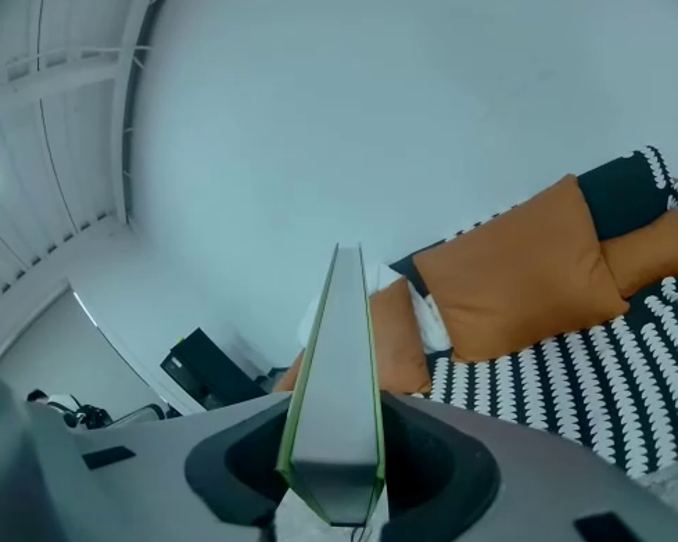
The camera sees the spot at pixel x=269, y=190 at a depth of 92.6 cm.
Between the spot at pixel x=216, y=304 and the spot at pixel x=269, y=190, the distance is 154.4 cm.
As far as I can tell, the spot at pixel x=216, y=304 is 194.4 cm from the camera.
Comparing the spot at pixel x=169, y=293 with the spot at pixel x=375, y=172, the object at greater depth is the spot at pixel x=169, y=293.
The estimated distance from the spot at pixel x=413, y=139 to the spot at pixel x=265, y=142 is 59.8 cm.
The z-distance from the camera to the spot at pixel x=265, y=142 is 80.1 cm.
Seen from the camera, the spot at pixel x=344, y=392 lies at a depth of 8.2 cm.
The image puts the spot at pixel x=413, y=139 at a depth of 58.8 cm.
